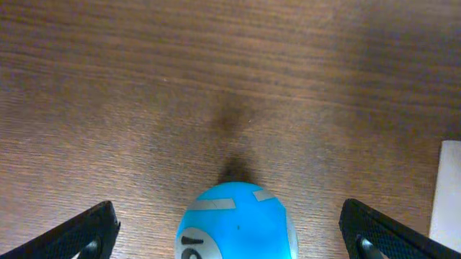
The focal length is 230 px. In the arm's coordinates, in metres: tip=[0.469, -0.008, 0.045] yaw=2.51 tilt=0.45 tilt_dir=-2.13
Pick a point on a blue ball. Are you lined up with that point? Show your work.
Blue ball: at (238, 223)
Where the gripper would land: (229, 208)
Error right in the picture ≈ 0.003 m
Error up in the picture ≈ -0.006 m
Picture right, in the arm's axes = (cos(yaw), sin(yaw)) = (cos(2.51), sin(2.51)) = (-0.807, 0.590)
Picture up, in the arm's axes = (-sin(yaw), cos(yaw)) = (-0.590, -0.807)
Move = error right × picture right + error up × picture up = 0.003 × (-0.807, 0.590) + (-0.006) × (-0.590, -0.807) = (0.001, 0.007) m
Target = tip + move = (0.469, -0.008) + (0.001, 0.007) = (0.470, -0.001) m
Distance to move = √(0.001² + 0.007²) = 0.007 m
Lined up (within 0.02 m)? 0.007 < 0.02, so yes
